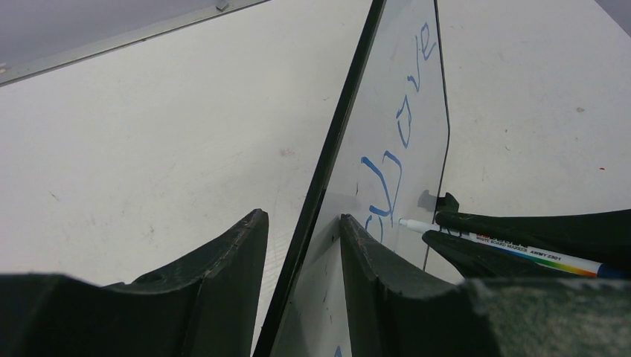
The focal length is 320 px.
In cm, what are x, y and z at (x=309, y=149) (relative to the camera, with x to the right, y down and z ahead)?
(-0.6, -4.6, 44.4)

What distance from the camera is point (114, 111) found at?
44.9 centimetres

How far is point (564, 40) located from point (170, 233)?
0.681 meters

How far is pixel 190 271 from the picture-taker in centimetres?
7.9

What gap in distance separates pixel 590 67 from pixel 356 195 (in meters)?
0.583

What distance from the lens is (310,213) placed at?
12.5 centimetres

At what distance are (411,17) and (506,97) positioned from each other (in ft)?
1.179

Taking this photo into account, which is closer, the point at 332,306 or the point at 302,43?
the point at 332,306

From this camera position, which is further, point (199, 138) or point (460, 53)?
point (460, 53)

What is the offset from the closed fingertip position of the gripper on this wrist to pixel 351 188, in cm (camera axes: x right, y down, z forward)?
(2.4, -1.4, 0.8)

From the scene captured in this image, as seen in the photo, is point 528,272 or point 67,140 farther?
point 67,140

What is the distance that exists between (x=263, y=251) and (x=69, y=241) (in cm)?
37.8

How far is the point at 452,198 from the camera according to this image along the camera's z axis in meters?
0.419

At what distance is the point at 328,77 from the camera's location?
483 mm

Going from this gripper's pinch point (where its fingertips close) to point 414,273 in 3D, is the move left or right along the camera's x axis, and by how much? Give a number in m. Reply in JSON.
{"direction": "right", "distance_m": 0.030}

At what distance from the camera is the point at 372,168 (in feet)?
0.598

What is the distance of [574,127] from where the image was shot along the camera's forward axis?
18.72 inches

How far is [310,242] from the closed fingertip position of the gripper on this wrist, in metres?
0.027

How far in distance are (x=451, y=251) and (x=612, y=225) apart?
79mm

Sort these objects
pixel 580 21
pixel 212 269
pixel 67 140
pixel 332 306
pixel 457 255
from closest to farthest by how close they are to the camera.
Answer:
pixel 212 269 → pixel 332 306 → pixel 457 255 → pixel 67 140 → pixel 580 21

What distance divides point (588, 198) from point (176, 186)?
0.558 m

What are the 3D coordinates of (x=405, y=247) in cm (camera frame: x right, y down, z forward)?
(8.1, 5.7, 28.2)

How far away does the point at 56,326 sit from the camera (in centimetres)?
3.4

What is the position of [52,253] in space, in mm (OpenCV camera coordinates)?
(-315, 85, 383)

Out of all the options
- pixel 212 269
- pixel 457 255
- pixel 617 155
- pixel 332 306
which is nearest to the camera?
pixel 212 269

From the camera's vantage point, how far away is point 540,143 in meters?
0.464

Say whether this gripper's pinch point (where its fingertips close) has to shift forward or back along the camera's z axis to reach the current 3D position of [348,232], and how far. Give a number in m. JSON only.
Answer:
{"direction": "back", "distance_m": 0.034}
